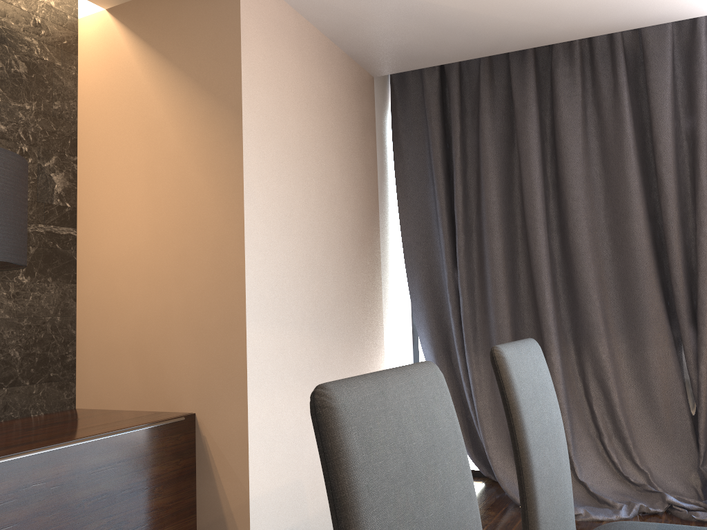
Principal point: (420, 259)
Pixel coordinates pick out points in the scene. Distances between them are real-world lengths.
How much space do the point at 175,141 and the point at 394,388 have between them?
2.09 meters

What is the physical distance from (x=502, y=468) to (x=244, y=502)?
1544mm

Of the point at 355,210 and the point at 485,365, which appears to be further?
the point at 485,365

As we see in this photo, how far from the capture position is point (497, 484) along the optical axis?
12.0 feet

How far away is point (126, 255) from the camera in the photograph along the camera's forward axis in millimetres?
2642

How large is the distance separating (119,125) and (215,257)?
84 cm

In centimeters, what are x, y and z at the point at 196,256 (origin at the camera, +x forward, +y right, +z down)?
(247, -91, -1)

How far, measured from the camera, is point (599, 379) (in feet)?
11.1

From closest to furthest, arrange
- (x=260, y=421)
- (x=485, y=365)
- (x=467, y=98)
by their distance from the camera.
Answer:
(x=260, y=421) < (x=485, y=365) < (x=467, y=98)

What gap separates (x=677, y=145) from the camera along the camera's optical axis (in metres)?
3.41

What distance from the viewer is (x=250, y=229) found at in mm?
2414

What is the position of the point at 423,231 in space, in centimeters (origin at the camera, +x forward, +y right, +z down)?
(391, 2, -18)

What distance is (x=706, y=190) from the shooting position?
3276 millimetres

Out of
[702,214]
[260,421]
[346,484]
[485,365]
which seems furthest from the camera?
[485,365]

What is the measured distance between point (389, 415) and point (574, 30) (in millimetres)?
2924

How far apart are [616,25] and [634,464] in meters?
2.34

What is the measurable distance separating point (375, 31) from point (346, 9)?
0.27 meters

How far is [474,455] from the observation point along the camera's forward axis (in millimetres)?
3648

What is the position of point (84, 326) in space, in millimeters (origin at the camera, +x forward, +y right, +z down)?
(2722, -1505, 304)

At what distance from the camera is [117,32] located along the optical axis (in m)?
2.75

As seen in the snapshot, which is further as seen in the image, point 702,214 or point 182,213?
point 702,214

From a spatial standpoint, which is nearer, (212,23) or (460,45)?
(212,23)

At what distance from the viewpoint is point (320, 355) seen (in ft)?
9.42
